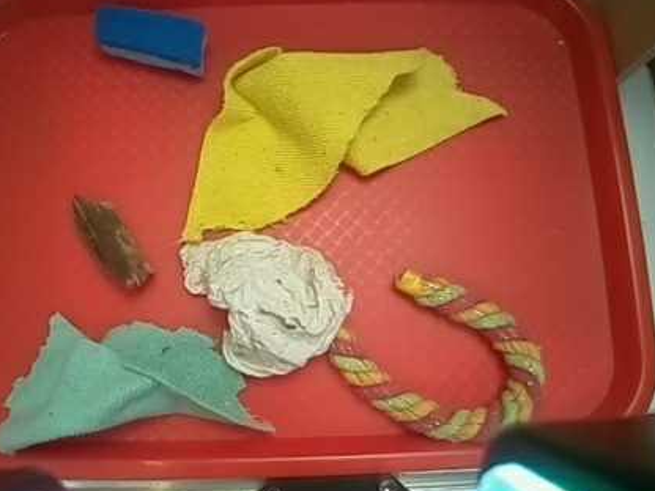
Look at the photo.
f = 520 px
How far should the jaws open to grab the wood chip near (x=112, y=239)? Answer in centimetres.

About 2.4 cm, judging by the image.

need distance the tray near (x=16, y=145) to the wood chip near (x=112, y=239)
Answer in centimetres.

I'd say 9.0 cm.

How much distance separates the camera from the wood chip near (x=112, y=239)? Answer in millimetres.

That's 282 mm.

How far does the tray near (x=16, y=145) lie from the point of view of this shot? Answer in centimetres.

About 30.1 cm.

